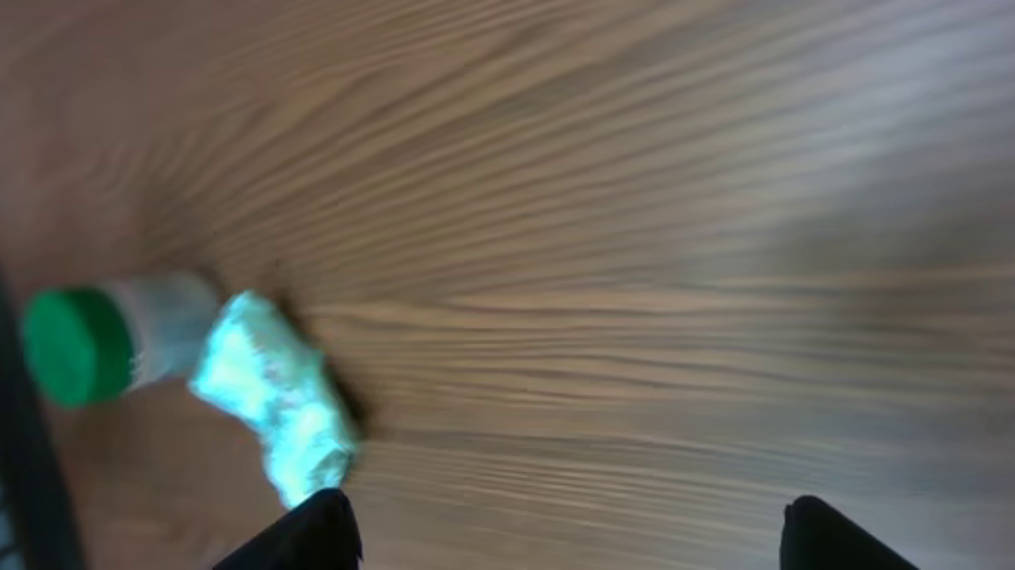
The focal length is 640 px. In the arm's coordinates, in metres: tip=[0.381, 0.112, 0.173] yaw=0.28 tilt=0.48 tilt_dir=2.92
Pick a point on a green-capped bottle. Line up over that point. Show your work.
Green-capped bottle: pixel (107, 331)
Where the gripper would land: (775, 297)
Error right in the picture ~ -0.341 m
Error up in the picture ~ -0.038 m
Picture right, in the arm's axes = (cos(yaw), sin(yaw)) = (cos(0.28), sin(0.28)) = (0.961, 0.276)
Picture up, in the arm's axes = (-sin(yaw), cos(yaw)) = (-0.276, 0.961)
Move = error right * picture right + error up * picture up = -0.341 * (0.961, 0.276) + (-0.038) * (-0.276, 0.961) = (-0.317, -0.131) m
Target = tip + move = (0.381, 0.112) + (-0.317, -0.131) = (0.064, -0.019) m
Distance to move = sqrt((-0.317)**2 + (-0.131)**2) = 0.343 m
Lined up before moving (within 0.02 m)? 0.343 >= 0.02, so no
